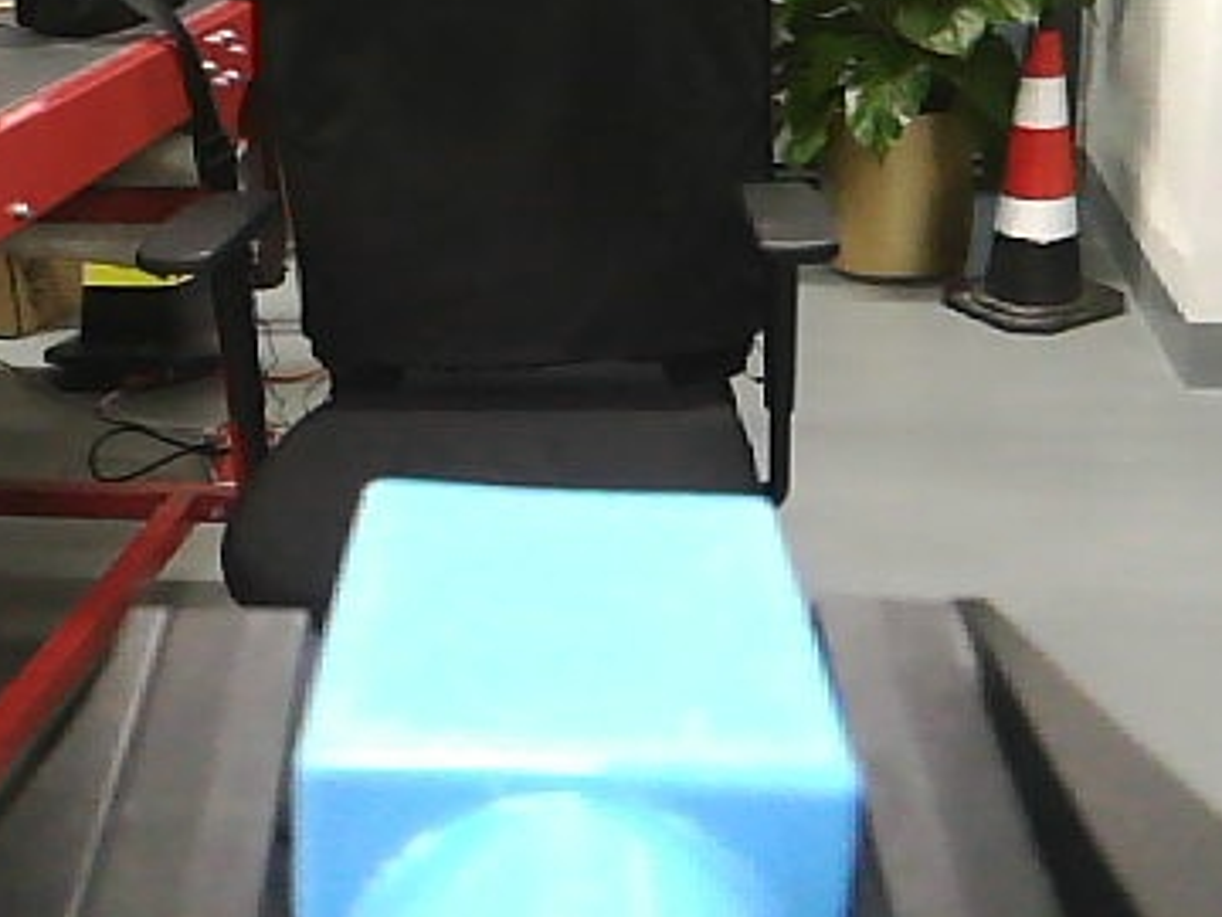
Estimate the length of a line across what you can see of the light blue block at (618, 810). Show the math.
Actual size: about 2.8 cm
Endpoints: (293, 810), (860, 810)
Size in the image = 860 - 293 = 567 px
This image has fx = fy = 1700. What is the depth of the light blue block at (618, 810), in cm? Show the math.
Depth = focal length * actual size / size in the image = 1700 * 2.8 / 567 = 8.4 cm
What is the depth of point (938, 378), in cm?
264.8
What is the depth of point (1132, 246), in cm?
286.7
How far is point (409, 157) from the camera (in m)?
1.73
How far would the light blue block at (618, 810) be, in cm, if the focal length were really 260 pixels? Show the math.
Depth = focal length * actual size / size in the image = 260 * 2.8 / 567 = 1.3 cm
